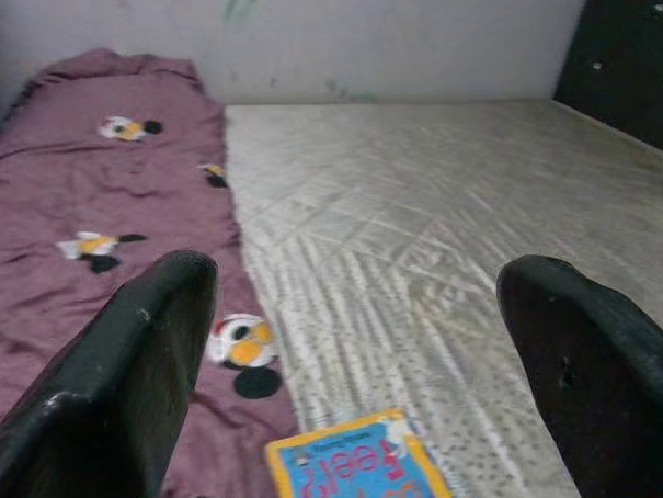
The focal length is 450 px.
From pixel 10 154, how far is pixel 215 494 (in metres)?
0.847

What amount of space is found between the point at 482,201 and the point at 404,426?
22.95 inches

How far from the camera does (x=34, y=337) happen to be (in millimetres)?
520

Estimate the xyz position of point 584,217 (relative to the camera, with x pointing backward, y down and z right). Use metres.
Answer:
(-0.901, -0.063, 0.513)

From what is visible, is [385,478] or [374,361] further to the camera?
[374,361]

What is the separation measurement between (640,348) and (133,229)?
0.761 m

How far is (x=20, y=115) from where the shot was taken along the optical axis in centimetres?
98.4

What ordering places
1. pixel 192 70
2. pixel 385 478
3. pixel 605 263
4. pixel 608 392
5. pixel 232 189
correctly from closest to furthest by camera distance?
pixel 608 392, pixel 385 478, pixel 605 263, pixel 232 189, pixel 192 70

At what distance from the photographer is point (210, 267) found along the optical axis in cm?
10.0

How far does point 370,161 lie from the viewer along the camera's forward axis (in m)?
1.052

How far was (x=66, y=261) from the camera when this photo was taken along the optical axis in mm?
642

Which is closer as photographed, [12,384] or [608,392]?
[608,392]

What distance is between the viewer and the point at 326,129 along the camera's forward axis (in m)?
1.202

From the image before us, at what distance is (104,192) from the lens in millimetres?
808

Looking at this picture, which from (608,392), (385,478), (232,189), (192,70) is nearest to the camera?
(608,392)

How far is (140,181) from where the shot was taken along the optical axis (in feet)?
2.739

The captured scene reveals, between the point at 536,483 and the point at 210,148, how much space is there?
33.54 inches

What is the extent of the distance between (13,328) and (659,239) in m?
1.064

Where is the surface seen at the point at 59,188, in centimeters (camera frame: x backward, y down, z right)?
(-80.5, -11.0, -49.2)

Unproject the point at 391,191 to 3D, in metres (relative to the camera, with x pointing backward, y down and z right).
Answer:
(-0.932, -0.119, 0.125)

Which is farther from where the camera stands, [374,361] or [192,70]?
[192,70]

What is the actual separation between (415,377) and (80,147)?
2.679 feet

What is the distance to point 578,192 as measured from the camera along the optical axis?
996 mm
